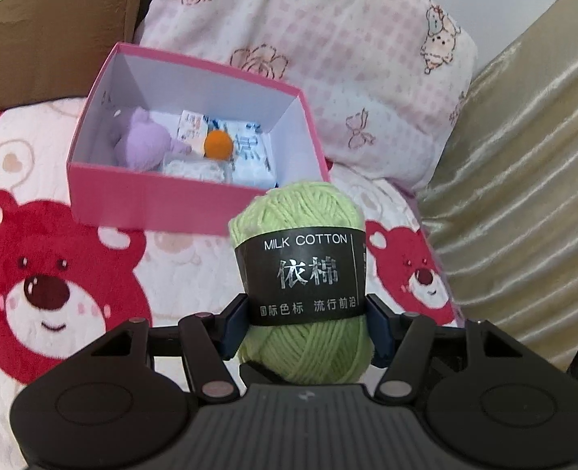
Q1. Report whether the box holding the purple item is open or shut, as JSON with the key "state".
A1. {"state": "open"}

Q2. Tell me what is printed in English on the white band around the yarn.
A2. The band around the yarn is black, not white, and its English text reads "MILK COTTON".

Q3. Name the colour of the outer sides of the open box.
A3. Pink

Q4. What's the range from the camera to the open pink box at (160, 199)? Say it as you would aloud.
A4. eleven inches

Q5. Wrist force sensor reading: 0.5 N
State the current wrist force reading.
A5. 0.5 N

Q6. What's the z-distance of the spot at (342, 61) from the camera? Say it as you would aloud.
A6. seventeen inches

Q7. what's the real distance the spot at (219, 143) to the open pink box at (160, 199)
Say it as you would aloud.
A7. five inches

